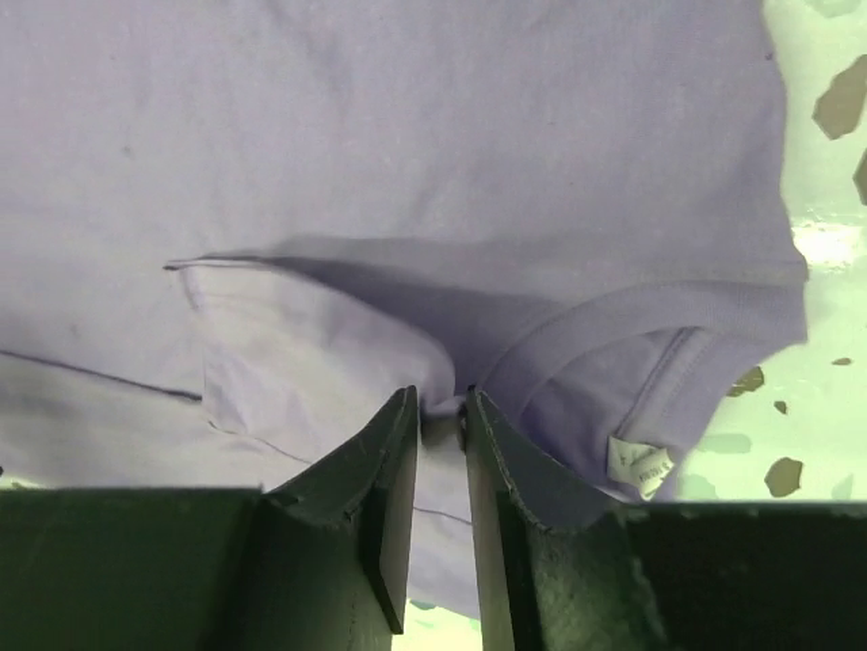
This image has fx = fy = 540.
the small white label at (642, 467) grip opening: 1.0 inches
